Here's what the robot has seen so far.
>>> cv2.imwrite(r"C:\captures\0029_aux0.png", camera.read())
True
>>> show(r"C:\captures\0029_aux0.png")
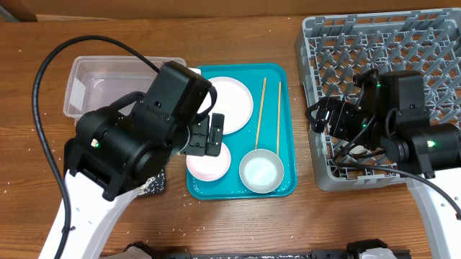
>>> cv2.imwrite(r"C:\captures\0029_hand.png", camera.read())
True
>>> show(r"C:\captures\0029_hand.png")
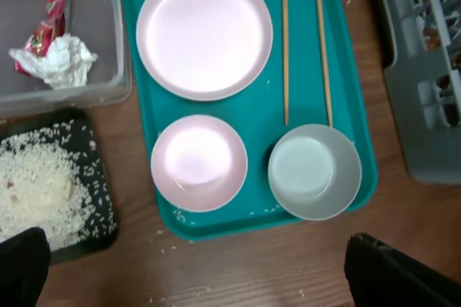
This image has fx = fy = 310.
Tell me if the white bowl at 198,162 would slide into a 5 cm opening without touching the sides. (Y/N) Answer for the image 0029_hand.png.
N
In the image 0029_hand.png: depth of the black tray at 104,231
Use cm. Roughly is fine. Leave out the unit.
42
